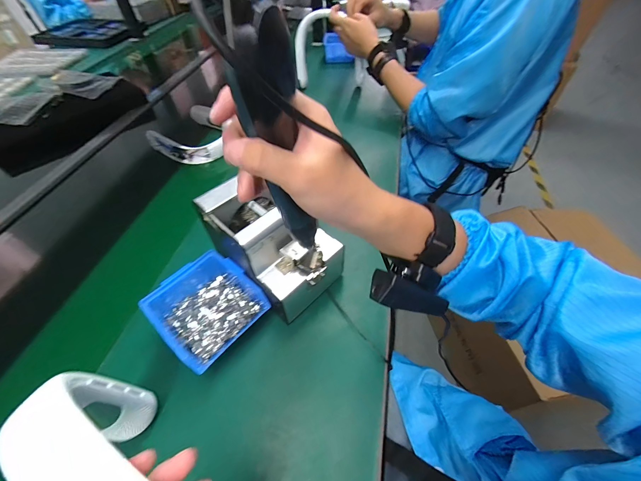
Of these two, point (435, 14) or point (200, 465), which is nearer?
point (200, 465)

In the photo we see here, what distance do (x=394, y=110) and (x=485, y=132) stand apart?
25.5 centimetres

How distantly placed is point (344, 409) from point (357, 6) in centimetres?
103.1

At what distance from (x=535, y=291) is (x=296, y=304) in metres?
0.274

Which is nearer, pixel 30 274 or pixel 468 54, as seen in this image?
pixel 468 54

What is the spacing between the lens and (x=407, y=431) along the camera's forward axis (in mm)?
476

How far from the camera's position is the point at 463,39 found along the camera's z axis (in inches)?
23.81

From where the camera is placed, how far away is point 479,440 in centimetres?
40.1

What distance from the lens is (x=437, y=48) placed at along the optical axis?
0.745 meters

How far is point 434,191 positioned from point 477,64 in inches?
14.04

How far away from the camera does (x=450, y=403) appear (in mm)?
482

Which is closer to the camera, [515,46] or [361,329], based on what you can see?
[361,329]

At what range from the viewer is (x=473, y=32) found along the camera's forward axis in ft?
1.904

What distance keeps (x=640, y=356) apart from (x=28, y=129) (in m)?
1.271

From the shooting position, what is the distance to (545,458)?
0.291m

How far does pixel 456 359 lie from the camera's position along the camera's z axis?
0.953 metres

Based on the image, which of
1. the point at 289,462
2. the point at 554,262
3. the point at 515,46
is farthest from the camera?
the point at 515,46

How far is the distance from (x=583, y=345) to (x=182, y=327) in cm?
45.1

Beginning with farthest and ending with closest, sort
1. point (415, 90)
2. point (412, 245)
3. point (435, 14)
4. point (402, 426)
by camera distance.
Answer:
point (435, 14)
point (415, 90)
point (402, 426)
point (412, 245)

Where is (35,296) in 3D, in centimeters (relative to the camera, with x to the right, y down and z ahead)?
(-126.9, 25.1, 124.8)

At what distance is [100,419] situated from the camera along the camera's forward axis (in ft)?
0.892

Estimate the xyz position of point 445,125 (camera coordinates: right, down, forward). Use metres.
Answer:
(0.314, -0.289, 0.703)

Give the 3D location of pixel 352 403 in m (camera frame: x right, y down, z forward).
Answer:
(0.042, 0.213, 0.366)
